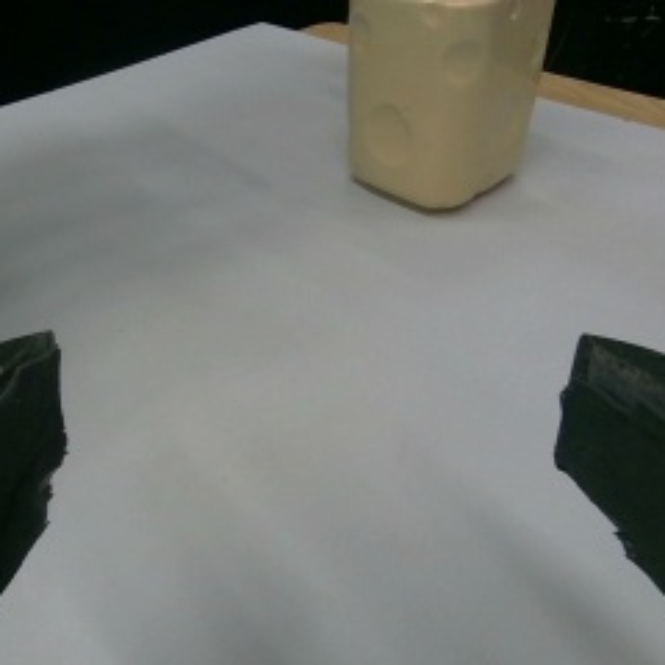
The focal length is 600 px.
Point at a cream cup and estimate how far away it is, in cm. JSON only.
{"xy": [444, 95], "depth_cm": 28.6}
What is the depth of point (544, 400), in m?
0.232
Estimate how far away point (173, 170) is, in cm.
40.8
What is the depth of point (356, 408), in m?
0.238
